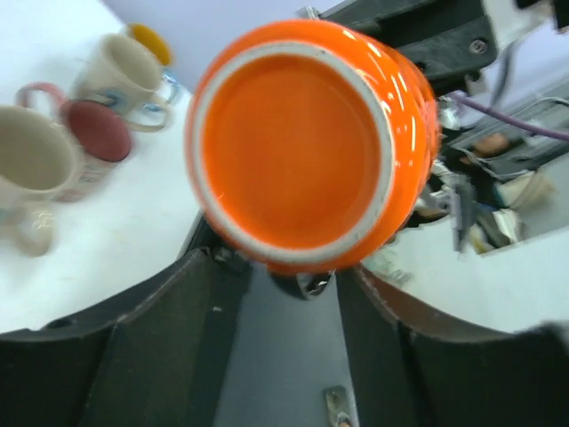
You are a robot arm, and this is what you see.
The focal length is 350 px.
- Which way should I slide the picture under the crop box to centre the pink mug @ (100, 131), right or left?
Options: left | right
- right
- Dragging the cream mug @ (40, 156) to the right in the image: toward the centre or away from the centre?
Options: away from the centre | toward the centre
- toward the centre
- Suppose a toy car drives from the cream mug @ (40, 156) straight to the photo's left side. Does it have to cross the middle of the photo?
Options: no | yes
- no
